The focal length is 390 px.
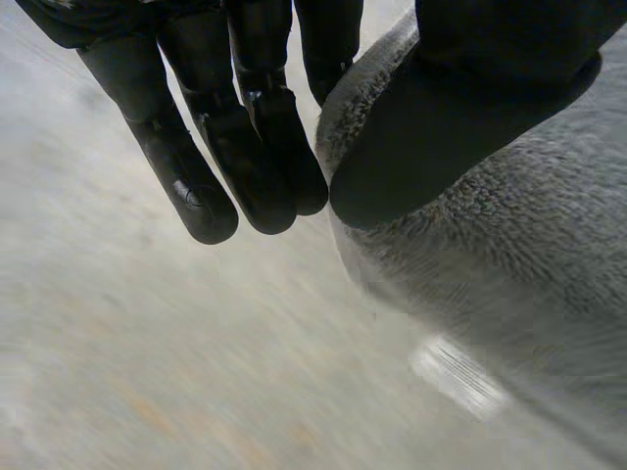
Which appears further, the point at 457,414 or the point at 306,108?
the point at 306,108

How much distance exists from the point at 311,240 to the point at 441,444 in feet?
1.07

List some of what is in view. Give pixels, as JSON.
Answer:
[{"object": "towel", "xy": [490, 284]}]

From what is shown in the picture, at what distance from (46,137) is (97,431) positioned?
509mm

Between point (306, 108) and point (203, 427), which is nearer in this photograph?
point (203, 427)

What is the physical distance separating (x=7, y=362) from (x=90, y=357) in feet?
0.39

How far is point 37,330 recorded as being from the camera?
552 millimetres

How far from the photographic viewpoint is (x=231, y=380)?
51.8 cm

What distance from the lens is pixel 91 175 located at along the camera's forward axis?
0.65 metres

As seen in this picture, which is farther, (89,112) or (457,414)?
(89,112)

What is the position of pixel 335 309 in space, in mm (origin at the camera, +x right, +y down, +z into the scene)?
(30, 102, 550)

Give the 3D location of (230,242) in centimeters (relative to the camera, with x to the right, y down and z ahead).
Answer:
(-13.0, 0.6, 59.6)

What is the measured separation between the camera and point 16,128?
0.69 meters

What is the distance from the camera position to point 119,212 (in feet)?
2.03

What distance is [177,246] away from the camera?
0.60m

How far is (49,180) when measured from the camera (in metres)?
0.65

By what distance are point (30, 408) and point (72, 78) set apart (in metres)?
0.58

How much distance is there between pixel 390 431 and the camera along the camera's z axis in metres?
0.49
